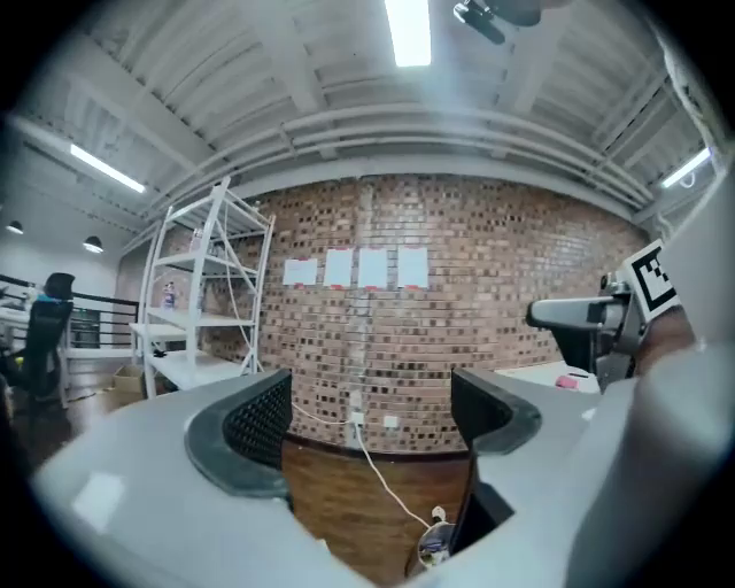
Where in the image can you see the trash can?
(436, 544)

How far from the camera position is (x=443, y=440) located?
0.99 m

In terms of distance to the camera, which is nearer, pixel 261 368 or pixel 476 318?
pixel 476 318

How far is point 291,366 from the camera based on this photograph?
1229 mm

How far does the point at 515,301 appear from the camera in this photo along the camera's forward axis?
108.7 centimetres

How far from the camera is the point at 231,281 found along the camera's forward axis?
1463mm

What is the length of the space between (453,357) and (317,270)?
46.86 inches

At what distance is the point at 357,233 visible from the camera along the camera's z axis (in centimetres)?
133.0

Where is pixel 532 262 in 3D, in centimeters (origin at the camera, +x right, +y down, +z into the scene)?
(130.0, -21.5, 110.6)

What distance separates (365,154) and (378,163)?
0.20 meters

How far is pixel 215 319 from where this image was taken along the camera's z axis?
982 mm

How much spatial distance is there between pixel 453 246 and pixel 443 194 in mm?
477

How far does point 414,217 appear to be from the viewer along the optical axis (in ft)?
4.24

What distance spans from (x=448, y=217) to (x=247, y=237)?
73.93 inches

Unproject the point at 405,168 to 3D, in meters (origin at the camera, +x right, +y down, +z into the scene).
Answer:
(0.309, -1.096, 1.379)

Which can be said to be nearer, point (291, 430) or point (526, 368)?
point (526, 368)

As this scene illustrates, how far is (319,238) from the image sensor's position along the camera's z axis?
1.37 metres
